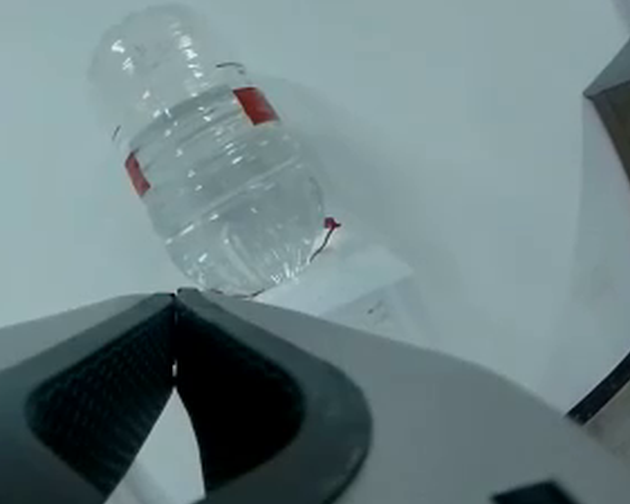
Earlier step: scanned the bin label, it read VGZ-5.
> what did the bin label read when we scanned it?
The bin label read VGZ-5.
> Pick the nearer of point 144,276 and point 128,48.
point 128,48
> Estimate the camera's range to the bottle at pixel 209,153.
40.2 cm
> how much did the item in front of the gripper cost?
Can't tell the price from the photo.
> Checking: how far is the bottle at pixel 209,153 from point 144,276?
43.8 cm
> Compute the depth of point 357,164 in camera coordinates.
71.8 cm
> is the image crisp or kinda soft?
It's a bit soft and low-res, with a cool bluish-green tint.
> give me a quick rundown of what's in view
A clear plastic bottle with red patches lies on a white surface next to a pale paper-like tag, with dark-padded gripper jaws in the foreground.
